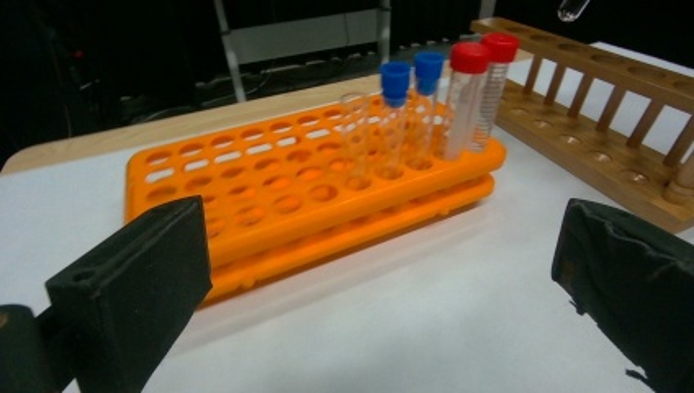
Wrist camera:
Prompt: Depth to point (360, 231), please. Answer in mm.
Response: 225mm

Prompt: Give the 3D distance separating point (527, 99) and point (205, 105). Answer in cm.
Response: 177.6cm

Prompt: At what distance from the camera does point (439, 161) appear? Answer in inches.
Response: 9.2in

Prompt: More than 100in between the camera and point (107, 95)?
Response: no

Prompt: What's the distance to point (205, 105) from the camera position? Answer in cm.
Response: 184.1cm

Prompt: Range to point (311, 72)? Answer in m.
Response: 2.124m

